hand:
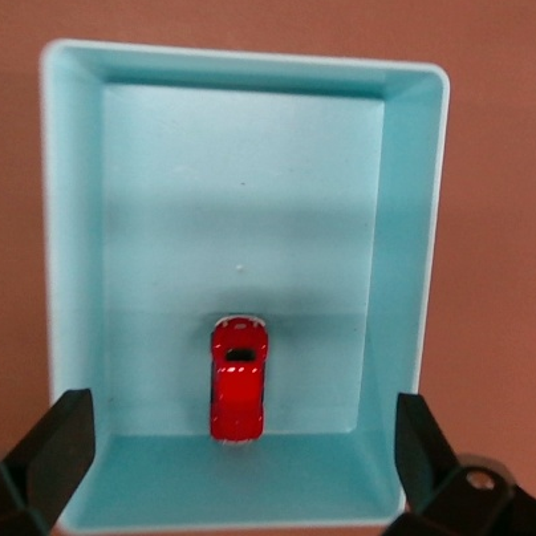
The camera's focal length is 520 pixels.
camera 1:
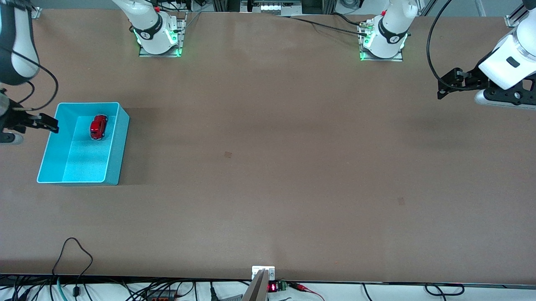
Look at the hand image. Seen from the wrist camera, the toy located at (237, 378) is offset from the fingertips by 0.8 inches to the left.
